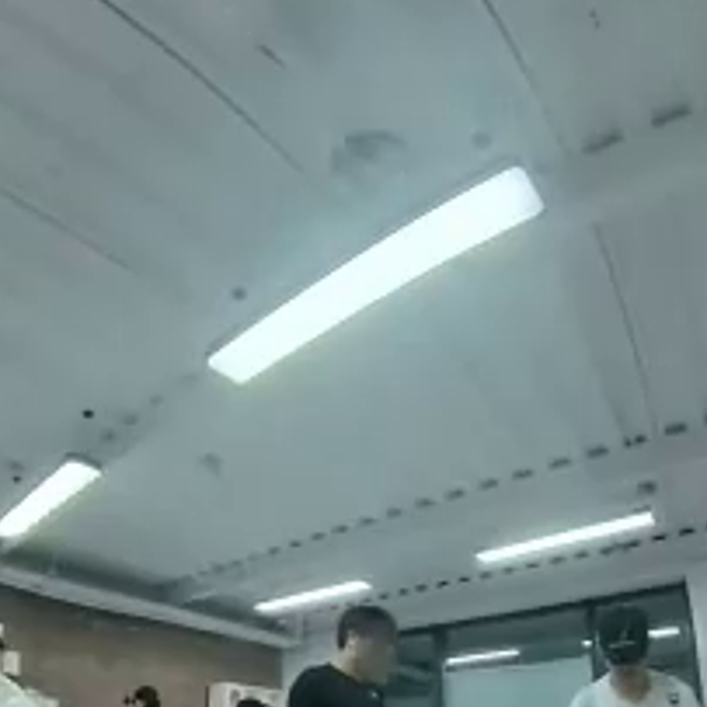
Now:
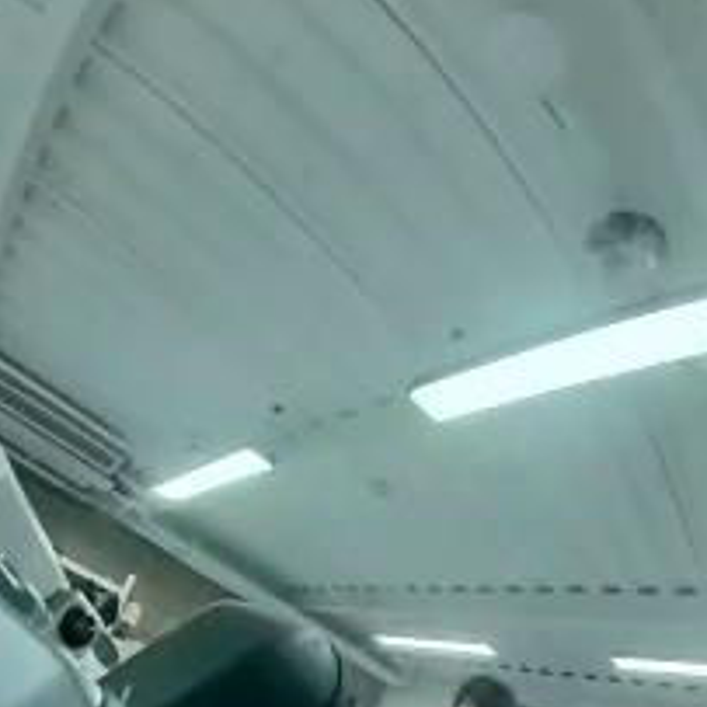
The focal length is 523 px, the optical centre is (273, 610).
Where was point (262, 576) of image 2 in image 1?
[127, 583]
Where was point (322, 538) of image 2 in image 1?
[172, 528]
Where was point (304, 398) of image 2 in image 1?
[110, 397]
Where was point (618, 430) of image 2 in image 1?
[414, 344]
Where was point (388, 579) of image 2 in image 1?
[248, 549]
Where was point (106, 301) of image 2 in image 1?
out of view
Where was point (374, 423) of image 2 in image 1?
[183, 402]
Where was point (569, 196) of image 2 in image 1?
[307, 132]
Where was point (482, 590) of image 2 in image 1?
[338, 531]
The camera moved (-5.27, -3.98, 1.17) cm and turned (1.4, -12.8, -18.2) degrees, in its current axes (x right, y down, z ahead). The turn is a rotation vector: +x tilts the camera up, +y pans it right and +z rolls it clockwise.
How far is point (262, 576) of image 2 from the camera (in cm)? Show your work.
Match in image 1: (127, 583)
Lens distortion: small
With the camera's turn undone = (127, 583) rotated by (-1.4, 12.8, 18.2) degrees = (259, 572)
Disparity in y = 572 - 576 = -4 px, too small to triangulate
Depth: about 517.8 cm
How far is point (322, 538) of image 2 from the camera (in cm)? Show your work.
Match in image 1: (172, 528)
Lens distortion: small
With the camera's turn undone = (172, 528) rotated by (-1.4, 12.8, 18.2) degrees = (316, 533)
Disparity in x = 316 - 322 = -6 px, too small to triangulate
Depth: about 411.8 cm
